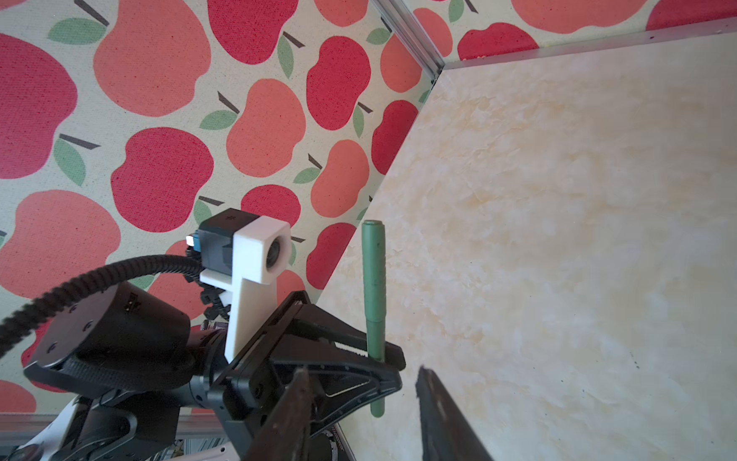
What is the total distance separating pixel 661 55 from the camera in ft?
1.19

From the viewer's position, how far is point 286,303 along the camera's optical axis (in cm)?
23.3

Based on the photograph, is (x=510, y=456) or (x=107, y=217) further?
(x=107, y=217)

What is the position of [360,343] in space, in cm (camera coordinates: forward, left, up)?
(19.2, 0.5, -7.1)

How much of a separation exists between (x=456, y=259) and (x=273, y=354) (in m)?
0.35

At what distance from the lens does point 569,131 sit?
41.0cm

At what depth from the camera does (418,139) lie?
25.38 inches

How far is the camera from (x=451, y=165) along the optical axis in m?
0.55

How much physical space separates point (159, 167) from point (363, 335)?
1.671 ft

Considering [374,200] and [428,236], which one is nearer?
[428,236]

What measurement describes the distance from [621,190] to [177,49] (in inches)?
26.61

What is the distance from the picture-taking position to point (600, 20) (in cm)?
42.6

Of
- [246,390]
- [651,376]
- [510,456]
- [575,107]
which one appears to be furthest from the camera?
[575,107]

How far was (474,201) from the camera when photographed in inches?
18.99

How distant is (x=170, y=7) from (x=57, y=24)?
0.483 feet

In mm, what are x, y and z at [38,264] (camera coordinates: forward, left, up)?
(453, 544, -53)

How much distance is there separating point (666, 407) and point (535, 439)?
12.0 cm

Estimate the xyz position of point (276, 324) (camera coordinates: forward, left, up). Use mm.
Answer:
(202, 66, -63)

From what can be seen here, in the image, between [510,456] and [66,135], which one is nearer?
[510,456]

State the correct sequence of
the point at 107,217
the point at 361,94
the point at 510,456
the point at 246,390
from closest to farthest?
the point at 246,390 < the point at 510,456 < the point at 107,217 < the point at 361,94

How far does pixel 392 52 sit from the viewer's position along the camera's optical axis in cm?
66.6

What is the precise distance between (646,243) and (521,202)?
0.471 feet

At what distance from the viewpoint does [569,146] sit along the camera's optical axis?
1.319 ft
